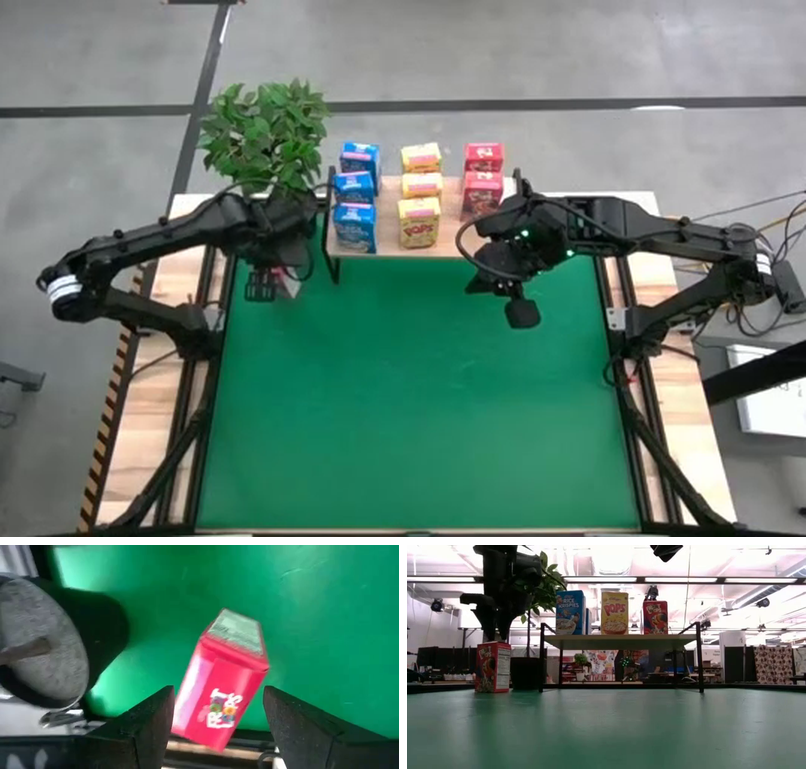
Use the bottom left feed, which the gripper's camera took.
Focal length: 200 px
how far should the hand go to the side and up or down to be in front of the box at (x=214, y=708)

left by 0.00 meters / down by 0.01 meters

What's the range from the camera to the box at (x=214, y=708)?
A: 0.06 meters
B: 0.12 meters
C: 0.24 meters

B

